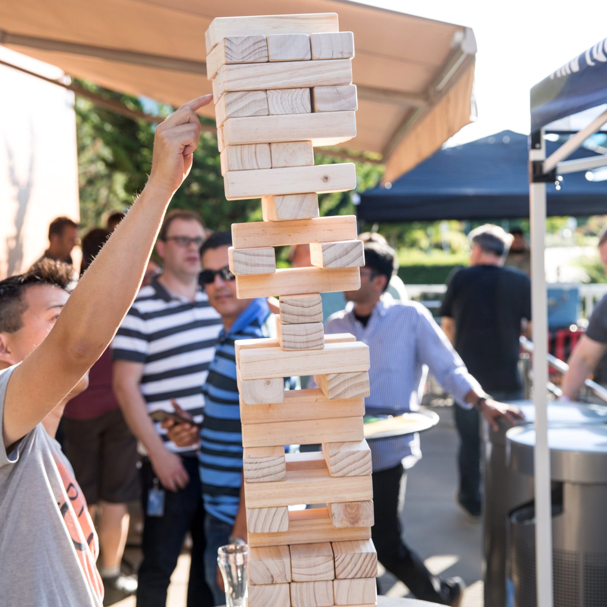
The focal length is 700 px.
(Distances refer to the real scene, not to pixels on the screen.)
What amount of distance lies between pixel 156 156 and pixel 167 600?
290cm

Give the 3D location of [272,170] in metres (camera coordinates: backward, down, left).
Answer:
(-1.33, -0.25, 0.06)

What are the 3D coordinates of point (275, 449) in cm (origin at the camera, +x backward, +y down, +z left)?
(-139, 29, 6)

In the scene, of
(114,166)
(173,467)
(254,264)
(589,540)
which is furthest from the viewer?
(114,166)

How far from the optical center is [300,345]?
1.38 m

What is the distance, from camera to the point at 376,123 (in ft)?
17.8

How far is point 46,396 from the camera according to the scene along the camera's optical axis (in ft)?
4.02

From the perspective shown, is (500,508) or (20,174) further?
(20,174)

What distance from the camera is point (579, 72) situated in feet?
6.10

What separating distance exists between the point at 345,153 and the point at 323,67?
5.84 m

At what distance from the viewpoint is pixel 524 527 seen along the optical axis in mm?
2773

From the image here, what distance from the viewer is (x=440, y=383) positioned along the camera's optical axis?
339cm

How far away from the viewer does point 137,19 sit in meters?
3.78

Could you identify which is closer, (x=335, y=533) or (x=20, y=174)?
(x=335, y=533)

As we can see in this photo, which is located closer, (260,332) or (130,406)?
(260,332)

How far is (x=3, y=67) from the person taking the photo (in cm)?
468

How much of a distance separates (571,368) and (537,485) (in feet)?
4.91

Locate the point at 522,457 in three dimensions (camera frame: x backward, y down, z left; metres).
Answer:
(-2.82, 0.62, -0.88)

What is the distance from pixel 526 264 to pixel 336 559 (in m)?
6.74

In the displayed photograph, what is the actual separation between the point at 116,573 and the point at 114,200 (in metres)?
11.0

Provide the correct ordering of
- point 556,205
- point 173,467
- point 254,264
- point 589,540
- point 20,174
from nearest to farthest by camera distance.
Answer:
1. point 254,264
2. point 589,540
3. point 173,467
4. point 20,174
5. point 556,205

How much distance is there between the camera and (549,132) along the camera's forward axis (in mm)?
2959

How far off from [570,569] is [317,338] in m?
1.82
